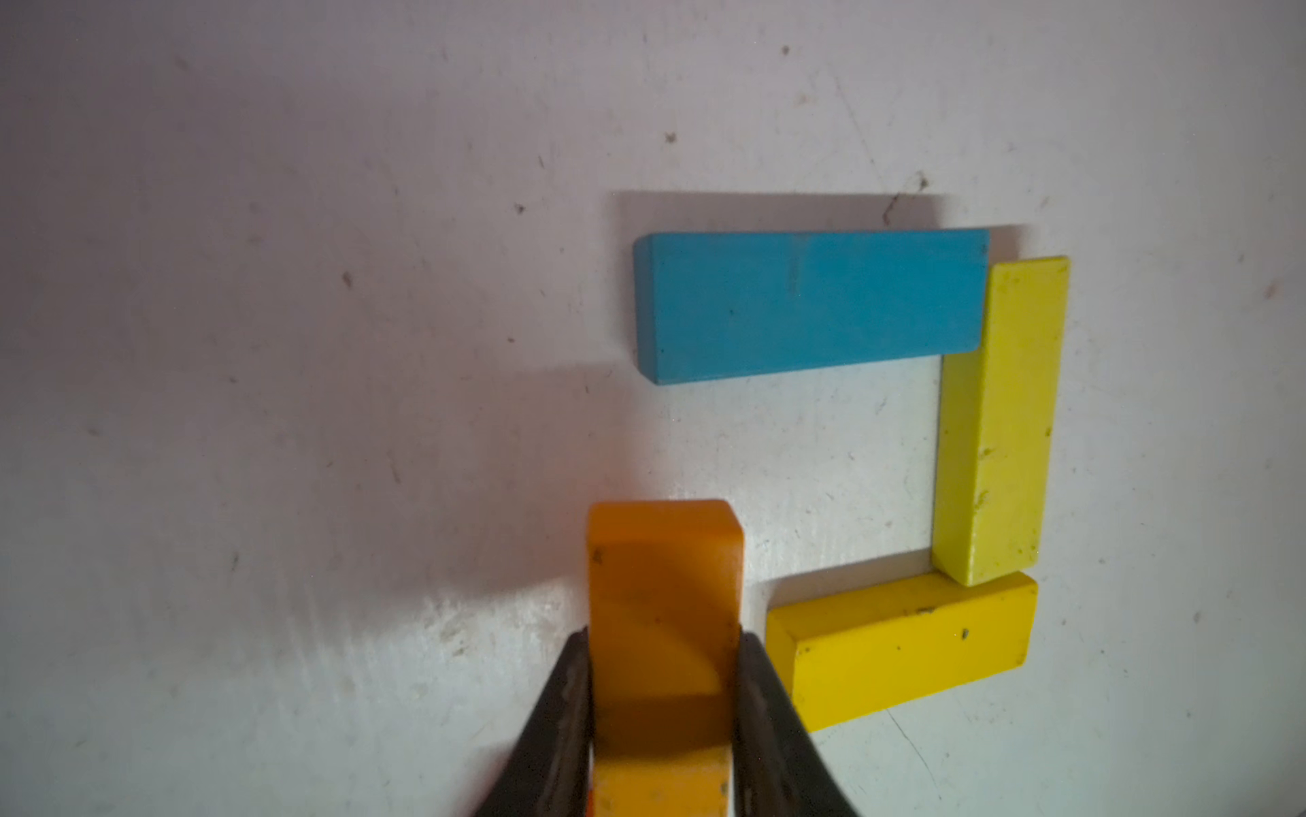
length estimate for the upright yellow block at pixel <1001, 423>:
8.6 cm
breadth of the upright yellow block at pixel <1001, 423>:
3.2 cm
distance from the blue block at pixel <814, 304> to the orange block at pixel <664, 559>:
6.0 cm
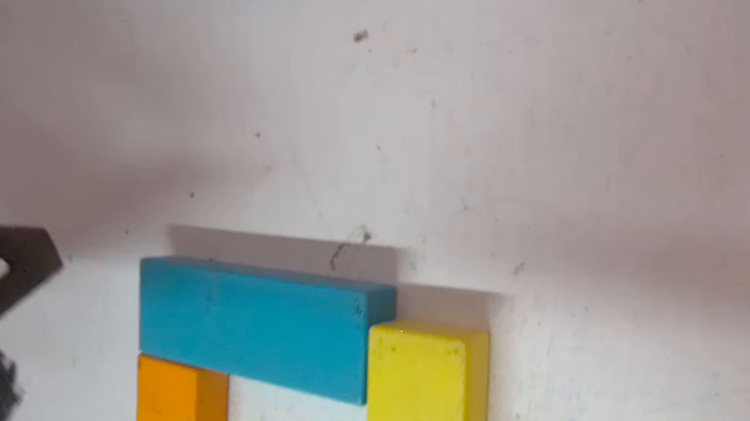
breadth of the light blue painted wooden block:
3.1 cm
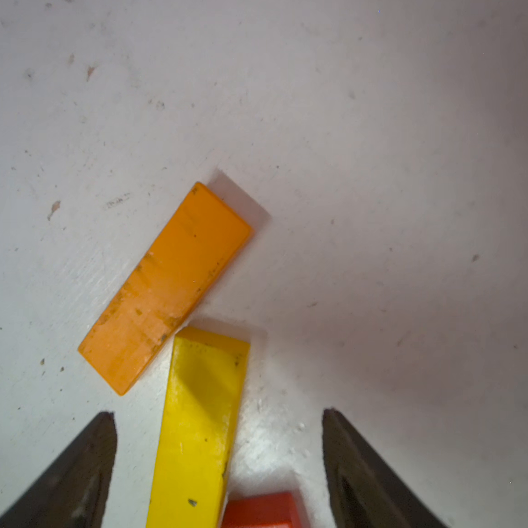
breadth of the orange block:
2.9 cm
